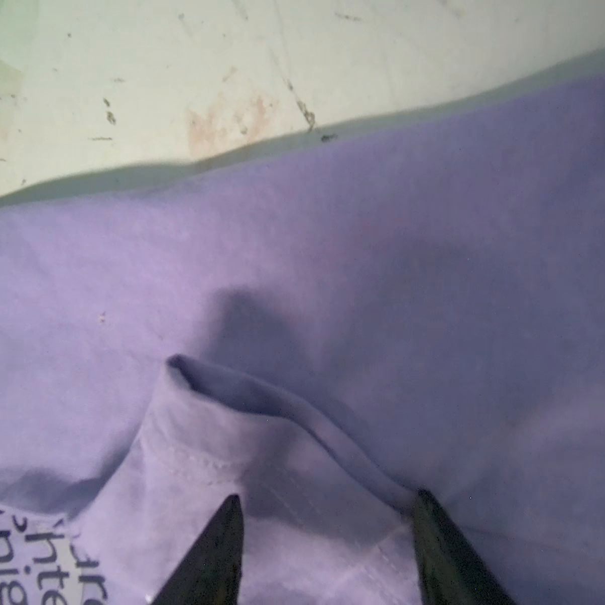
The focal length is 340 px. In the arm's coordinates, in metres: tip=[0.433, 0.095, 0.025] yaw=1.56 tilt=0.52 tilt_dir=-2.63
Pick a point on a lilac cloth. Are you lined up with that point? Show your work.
Lilac cloth: pixel (483, 305)
Where the gripper would land: (318, 510)
Offset right in the image ≈ 0.042 m
Offset up in the image ≈ 0.052 m
Image right, in the arm's axes = (cos(yaw), sin(yaw)) = (cos(1.56), sin(1.56)) = (0.011, 1.000)
Image up, in the arm's axes = (-sin(yaw), cos(yaw)) = (-1.000, 0.011)
Move = offset right * image right + offset up * image up = 0.042 * (0.011, 1.000) + 0.052 * (-1.000, 0.011) = (-0.052, 0.043) m
Goal = tip + move = (0.433, 0.095) + (-0.052, 0.043) = (0.381, 0.138) m
Length of the move = sqrt((-0.052)^2 + 0.043^2) = 0.067 m
Lined up (within 0.02 m)? 0.067 >= 0.02, so no
